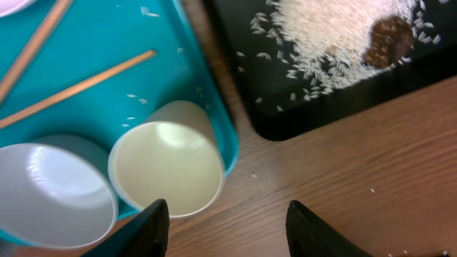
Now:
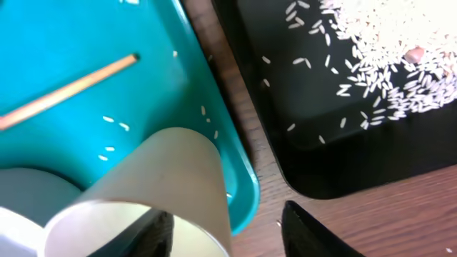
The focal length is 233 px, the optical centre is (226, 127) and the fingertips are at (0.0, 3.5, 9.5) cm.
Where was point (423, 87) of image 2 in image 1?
[340, 71]
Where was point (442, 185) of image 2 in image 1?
[361, 140]
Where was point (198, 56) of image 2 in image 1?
[196, 51]
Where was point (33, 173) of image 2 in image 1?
[73, 137]
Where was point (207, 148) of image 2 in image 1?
[202, 113]
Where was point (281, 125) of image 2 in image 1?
[252, 98]
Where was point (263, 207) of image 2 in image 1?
[242, 162]
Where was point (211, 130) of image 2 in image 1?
[203, 102]
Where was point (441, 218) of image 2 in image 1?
[364, 166]
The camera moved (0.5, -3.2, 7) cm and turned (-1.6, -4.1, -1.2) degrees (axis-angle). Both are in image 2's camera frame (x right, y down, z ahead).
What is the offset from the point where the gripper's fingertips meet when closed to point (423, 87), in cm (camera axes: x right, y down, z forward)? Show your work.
Same point in image 1: (340, 71)
Lens distortion: small
Corrected for the turn = (340, 71) rotated by (1.6, 4.1, 1.2) degrees = (364, 64)
Disparity in x = 364 - 423 = -59 px
Pixels from centre = 364 - 226 = 138 px
Depth = (focal length * move right - pixels from centre * move ahead) / disparity = (233 * 0.5 - 138 * 7) / (-59) = (116.5 - 966) / (-59) = -849.5 / (-59) = 14.4 cm
Right of the camera ≈ 12.4 cm
Down from the camera ≈ -2.5 cm
From the fingertips = (right, down, depth) - fingertips = (12.4, -2.5, 14.4) - (0.0, 3.5, 9.5) = (12.4, -6.0, 4.9) cm
Would closing now pinch that exact spot? no
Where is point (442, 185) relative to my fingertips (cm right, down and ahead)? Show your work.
Same point in image 1: (361, 140)
Lens distortion: small
Corrected for the turn = (361, 140) rotated by (1.6, 4.1, 1.2) degrees = (384, 137)
Disparity in x = 384 - 442 = -58 px
Pixels from centre = 384 - 226 = 158 px
Depth = (focal length * move right - pixels from centre * move ahead) / disparity = (233 * 0.5 - 158 * 7) / (-58) = (116.5 - 1106) / (-58) = -989.5 / (-58) = 17.1 cm
Right of the camera ≈ 16.1 cm
Down from the camera ≈ 4.3 cm
From the fingertips = (right, down, depth) - fingertips = (16.1, 4.3, 17.1) - (0.0, 3.5, 9.5) = (16.1, 0.8, 7.6) cm
Would closing now pinch that exact spot? no
